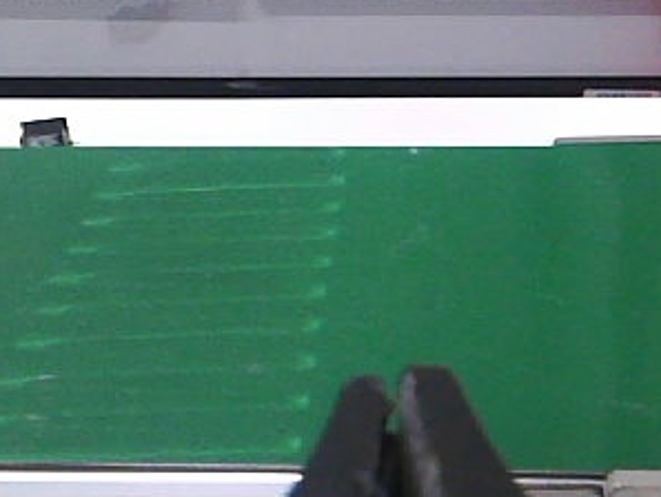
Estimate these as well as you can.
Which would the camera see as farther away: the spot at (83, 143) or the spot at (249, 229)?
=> the spot at (83, 143)
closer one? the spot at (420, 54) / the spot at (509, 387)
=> the spot at (509, 387)
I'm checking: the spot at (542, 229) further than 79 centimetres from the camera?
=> no
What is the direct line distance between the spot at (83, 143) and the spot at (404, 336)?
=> 29.6 centimetres
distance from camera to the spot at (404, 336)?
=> 28.9 centimetres
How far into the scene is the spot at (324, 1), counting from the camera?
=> 53.1 centimetres
